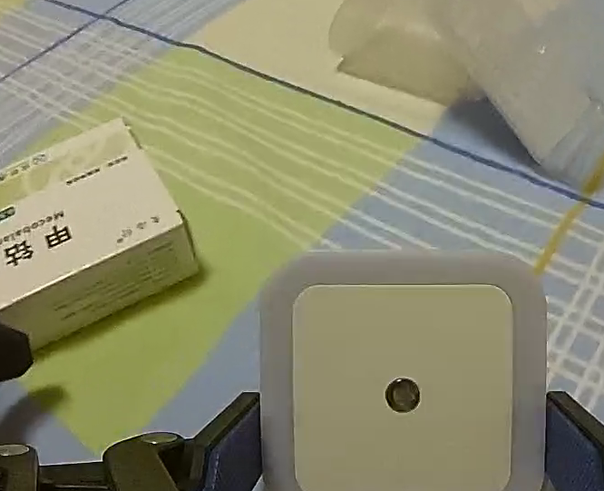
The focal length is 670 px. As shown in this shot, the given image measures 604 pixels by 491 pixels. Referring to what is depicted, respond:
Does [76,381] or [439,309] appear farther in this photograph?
[76,381]

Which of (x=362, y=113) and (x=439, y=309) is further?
(x=362, y=113)

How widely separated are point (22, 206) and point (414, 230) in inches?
5.30

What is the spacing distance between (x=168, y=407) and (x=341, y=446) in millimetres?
83

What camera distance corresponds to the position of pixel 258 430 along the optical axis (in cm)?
12.2

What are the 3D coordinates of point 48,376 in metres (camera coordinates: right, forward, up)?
(-0.080, 0.200, -0.040)

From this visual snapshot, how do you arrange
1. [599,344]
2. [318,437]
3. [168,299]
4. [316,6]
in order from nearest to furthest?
[318,437], [599,344], [168,299], [316,6]

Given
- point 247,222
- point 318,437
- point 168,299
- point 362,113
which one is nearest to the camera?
point 318,437

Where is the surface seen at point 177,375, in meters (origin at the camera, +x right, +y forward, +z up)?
(-0.037, 0.196, -0.038)

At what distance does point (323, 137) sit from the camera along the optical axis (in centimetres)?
26.6

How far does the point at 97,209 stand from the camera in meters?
0.214

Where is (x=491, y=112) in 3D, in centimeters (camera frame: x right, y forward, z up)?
(7.7, 26.7, 5.5)

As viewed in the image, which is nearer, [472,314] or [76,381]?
[472,314]

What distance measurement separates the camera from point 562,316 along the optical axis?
0.196 m

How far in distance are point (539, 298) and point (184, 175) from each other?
168 mm

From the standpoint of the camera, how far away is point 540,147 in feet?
0.796

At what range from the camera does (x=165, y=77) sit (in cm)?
30.9

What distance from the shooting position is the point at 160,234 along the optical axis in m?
0.204

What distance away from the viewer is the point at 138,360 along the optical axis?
0.661 feet

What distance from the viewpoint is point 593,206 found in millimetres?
226

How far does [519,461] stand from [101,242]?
0.456ft

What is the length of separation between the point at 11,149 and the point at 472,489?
9.83 inches

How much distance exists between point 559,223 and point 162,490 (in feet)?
0.591
